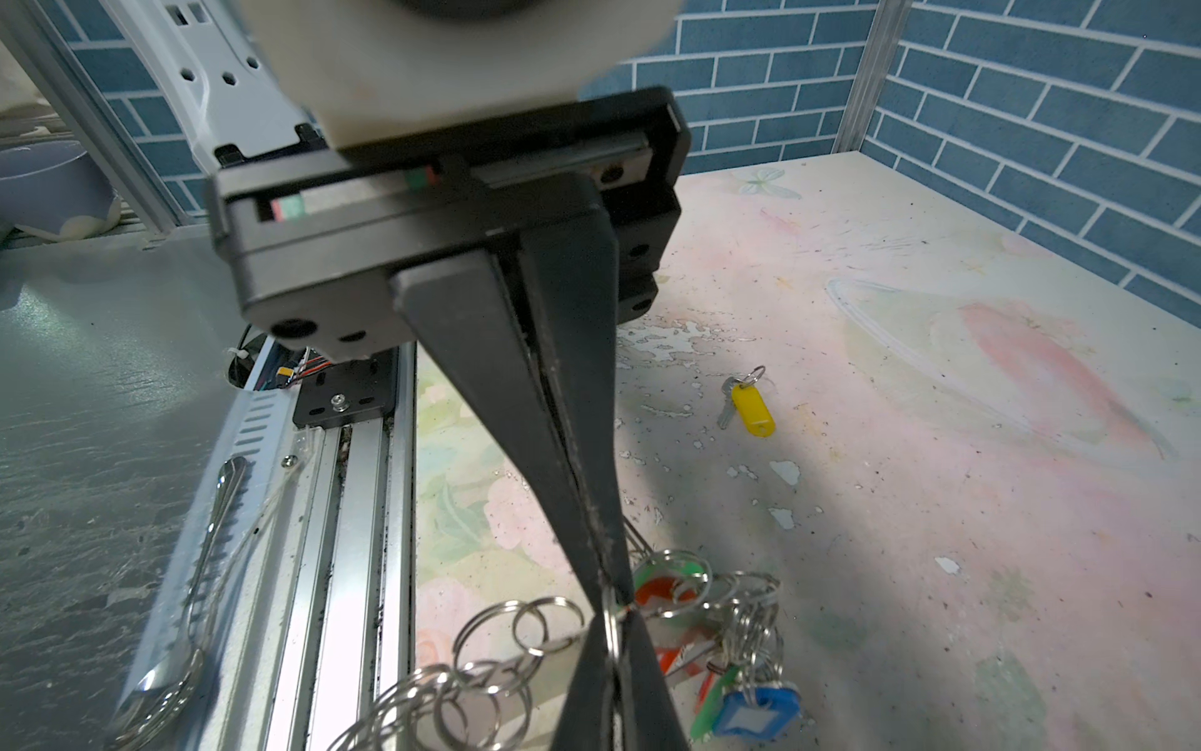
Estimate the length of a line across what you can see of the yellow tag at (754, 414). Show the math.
Actual span: about 4.4 cm
Opposite edges: (739, 385), (766, 436)
Span in pixels = sqrt((766 - 739)^2 + (436 - 385)^2) = 58 px
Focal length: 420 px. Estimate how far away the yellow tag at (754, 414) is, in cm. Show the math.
Distance = focal length * actual span / span in pixels = 420 * 4.4 / 58 = 31.9 cm
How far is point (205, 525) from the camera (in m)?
0.27
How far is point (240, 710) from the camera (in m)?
0.21
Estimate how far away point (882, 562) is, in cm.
25.4
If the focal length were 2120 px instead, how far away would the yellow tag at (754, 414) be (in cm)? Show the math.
Distance = focal length * actual span / span in pixels = 2120 * 4.4 / 58 = 160.8 cm
